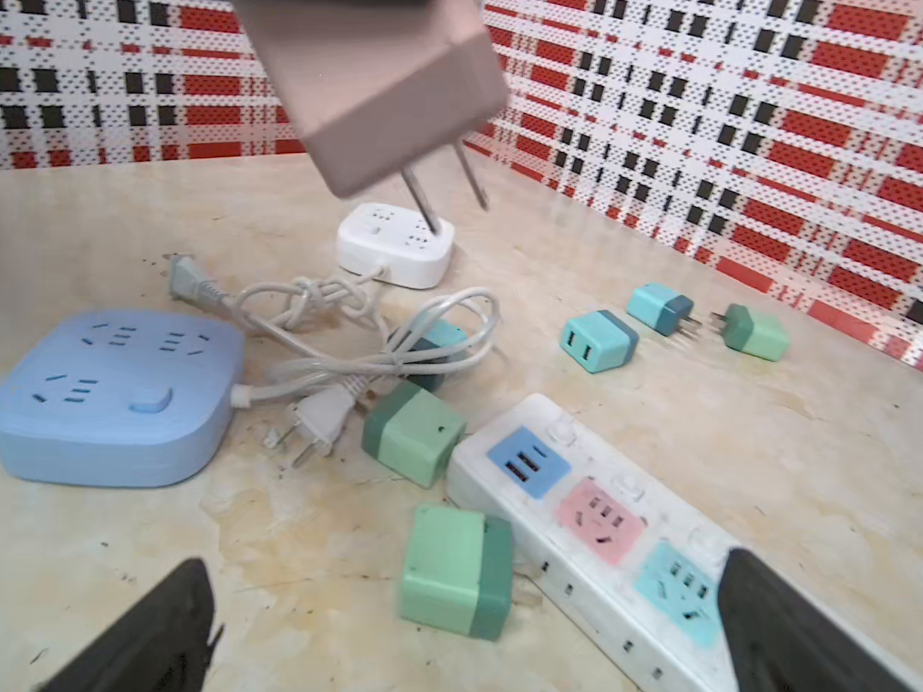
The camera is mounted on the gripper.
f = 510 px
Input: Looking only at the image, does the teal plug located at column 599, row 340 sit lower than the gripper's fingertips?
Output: No.
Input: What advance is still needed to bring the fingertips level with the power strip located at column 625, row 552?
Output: Roughly 9.3 cm.
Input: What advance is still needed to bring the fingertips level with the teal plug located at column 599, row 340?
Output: Roughly 26.6 cm.
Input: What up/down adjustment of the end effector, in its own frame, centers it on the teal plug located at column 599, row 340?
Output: Shift 11.3 cm down.
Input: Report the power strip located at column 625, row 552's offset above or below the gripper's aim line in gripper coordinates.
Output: Go 11.1 cm down.
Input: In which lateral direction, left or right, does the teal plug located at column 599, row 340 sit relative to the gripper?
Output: Right, no doubt.
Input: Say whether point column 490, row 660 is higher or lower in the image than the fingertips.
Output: In the image, point column 490, row 660 appears lower than the fingertips.
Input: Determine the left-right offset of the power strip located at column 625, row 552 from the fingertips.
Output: Roughly 7.6 cm to the right.
